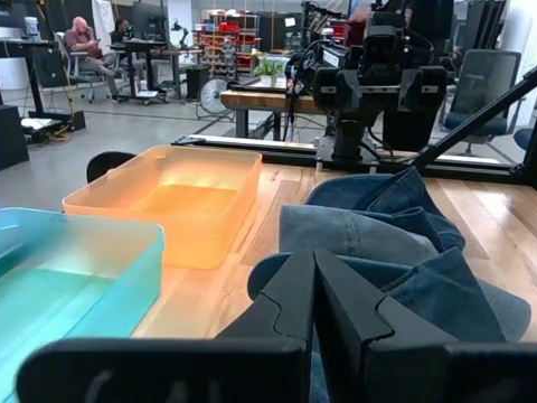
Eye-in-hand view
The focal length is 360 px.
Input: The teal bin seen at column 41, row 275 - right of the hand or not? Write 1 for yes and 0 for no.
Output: 0
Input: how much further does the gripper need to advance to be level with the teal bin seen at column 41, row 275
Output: About 0.236 m along the axis.
